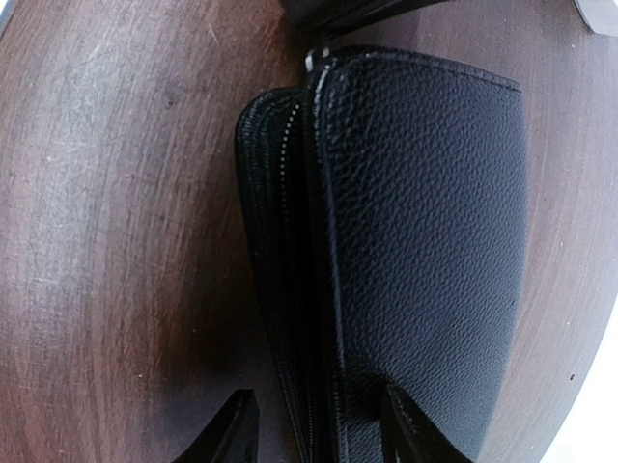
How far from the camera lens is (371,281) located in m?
0.080

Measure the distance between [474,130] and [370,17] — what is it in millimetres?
50

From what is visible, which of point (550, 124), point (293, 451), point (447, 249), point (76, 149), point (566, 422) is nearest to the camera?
point (76, 149)

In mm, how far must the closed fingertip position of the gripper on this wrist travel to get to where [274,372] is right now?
22

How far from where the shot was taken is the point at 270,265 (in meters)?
0.086

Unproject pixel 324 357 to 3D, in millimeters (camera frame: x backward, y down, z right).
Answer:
(-81, 33, 3)

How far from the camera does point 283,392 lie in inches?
4.20

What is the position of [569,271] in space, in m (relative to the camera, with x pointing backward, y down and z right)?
(-0.216, 0.035, 0.215)

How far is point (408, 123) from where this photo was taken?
0.257 ft

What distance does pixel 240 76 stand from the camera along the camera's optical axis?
0.085 m

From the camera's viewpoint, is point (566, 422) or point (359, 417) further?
point (566, 422)

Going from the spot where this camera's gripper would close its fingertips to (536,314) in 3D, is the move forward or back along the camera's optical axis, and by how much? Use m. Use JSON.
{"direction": "forward", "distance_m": 0.104}

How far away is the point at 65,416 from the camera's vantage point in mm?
75

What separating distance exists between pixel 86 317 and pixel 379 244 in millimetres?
85

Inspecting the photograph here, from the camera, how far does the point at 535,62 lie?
149 mm

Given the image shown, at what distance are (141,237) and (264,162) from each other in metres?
0.039

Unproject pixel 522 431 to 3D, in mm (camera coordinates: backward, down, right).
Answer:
(-260, 221, 229)

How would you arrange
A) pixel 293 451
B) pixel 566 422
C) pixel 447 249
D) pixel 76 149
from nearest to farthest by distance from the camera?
pixel 76 149 < pixel 447 249 < pixel 293 451 < pixel 566 422

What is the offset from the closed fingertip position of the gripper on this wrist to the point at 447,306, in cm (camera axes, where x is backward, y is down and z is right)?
(-0.7, -3.0, 4.2)

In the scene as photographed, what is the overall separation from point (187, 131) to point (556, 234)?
0.771 feet

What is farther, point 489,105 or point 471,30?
point 471,30

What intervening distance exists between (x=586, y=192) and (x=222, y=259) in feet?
0.950

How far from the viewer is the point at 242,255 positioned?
95 millimetres

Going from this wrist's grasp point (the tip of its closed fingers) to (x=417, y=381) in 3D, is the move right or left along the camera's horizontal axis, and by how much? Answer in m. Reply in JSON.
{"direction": "right", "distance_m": 0.033}

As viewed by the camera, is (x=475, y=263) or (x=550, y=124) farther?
(x=550, y=124)

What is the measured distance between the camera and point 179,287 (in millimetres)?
88

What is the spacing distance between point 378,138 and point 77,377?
4.41 inches
